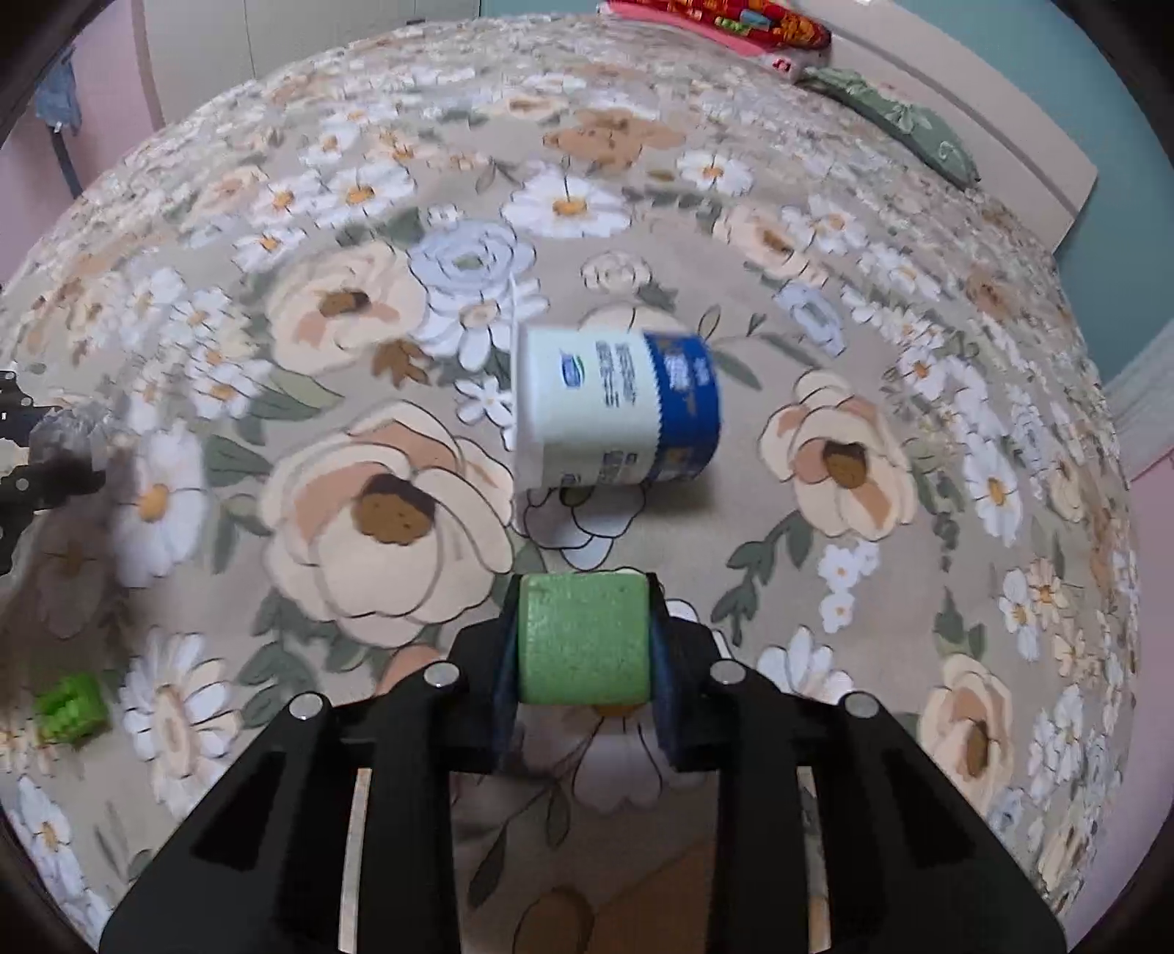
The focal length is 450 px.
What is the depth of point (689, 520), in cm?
15.9
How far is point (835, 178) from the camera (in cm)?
37.6
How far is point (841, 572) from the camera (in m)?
0.158
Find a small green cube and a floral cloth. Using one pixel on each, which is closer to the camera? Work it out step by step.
Small green cube: at (580, 624), depth: about 9.3 cm
Floral cloth: at (295, 289), depth: about 18.2 cm
Compare the depths: 9.3 < 18.2
Closer: small green cube
